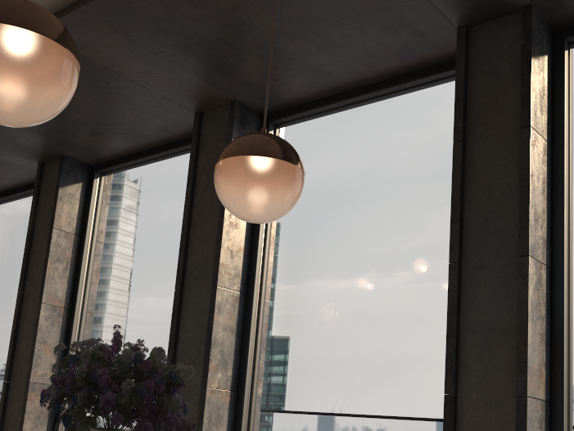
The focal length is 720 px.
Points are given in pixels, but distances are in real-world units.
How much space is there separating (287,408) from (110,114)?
2.36m

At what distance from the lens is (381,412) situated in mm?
3667

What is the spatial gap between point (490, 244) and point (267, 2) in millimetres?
1580

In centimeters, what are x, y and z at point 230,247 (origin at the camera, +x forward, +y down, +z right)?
(443, 20, -35)

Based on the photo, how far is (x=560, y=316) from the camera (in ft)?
10.4

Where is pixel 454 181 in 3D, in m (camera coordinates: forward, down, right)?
(3.43, -0.16, 0.79)

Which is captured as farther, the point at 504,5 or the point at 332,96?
the point at 332,96

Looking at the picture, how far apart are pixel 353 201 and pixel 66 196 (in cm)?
269

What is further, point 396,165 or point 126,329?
point 126,329

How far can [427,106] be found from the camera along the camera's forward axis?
13.2 ft

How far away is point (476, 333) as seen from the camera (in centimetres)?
316

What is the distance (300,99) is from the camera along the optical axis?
458 cm

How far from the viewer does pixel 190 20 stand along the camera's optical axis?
3.83 meters

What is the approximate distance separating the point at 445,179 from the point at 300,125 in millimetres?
1164

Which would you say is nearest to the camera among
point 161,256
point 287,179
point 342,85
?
point 287,179

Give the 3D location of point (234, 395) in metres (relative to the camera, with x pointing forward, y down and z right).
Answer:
(4.28, 1.08, -0.32)

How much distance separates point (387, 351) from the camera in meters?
3.75

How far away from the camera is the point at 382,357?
3.76 metres

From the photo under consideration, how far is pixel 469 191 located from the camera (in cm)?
340

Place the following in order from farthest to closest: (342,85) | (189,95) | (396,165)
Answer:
(189,95), (342,85), (396,165)

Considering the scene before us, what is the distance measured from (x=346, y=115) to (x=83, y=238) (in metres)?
2.58

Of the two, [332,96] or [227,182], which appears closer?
[227,182]

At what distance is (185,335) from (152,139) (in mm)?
1669
